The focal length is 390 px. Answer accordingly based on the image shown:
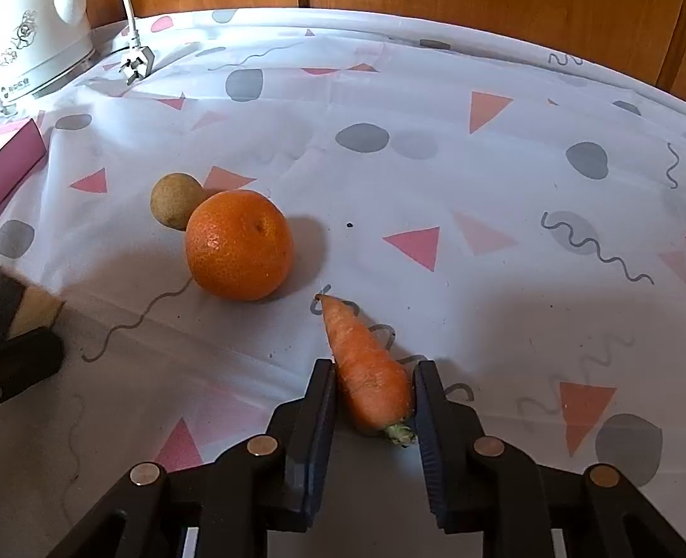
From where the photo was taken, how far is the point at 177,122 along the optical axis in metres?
0.224

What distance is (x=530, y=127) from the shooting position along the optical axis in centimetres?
19.8

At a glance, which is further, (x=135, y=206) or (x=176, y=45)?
(x=176, y=45)

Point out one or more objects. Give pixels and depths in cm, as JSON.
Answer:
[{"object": "patterned cloth", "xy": [509, 206], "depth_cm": 17.6}, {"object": "small tan fruit", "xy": [176, 201], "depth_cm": 15.4}]

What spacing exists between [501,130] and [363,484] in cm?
19.9

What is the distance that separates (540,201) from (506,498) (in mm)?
160

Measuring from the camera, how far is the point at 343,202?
0.177 meters

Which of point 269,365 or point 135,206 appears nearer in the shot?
point 269,365

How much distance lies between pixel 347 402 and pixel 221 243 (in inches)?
2.53

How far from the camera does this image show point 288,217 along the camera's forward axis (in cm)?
17.1

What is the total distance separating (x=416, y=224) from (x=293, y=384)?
0.292 feet

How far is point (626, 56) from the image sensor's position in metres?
0.250

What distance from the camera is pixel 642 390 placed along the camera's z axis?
110mm

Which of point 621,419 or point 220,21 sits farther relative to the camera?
point 220,21

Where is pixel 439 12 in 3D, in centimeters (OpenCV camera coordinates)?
(8.7, -25.2, 29.7)

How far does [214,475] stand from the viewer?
0.226 feet

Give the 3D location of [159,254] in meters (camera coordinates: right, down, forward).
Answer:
(-0.080, -0.010, 0.156)

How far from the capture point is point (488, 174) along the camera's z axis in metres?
0.190
